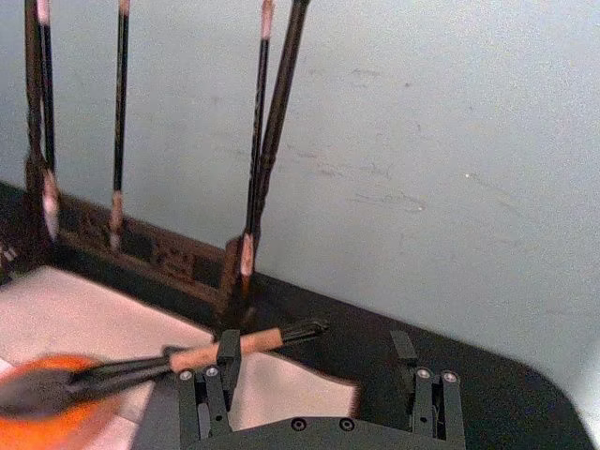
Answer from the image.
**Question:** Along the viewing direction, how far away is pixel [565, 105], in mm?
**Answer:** 366 mm

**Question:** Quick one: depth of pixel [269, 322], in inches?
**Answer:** 16.9 in

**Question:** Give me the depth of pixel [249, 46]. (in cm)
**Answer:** 43.7 cm

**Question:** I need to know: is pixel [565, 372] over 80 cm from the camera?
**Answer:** No

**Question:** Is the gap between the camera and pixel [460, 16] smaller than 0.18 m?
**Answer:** No

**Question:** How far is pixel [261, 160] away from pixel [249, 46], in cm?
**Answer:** 21.0 cm

